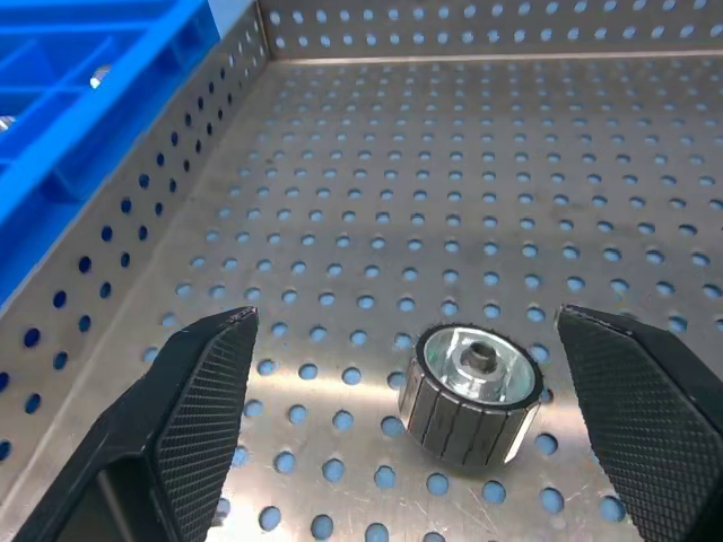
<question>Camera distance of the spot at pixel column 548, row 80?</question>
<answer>32.5 centimetres</answer>
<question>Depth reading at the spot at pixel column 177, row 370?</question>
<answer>6.9 centimetres</answer>
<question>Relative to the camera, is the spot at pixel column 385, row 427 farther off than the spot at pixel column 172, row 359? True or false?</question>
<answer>true</answer>
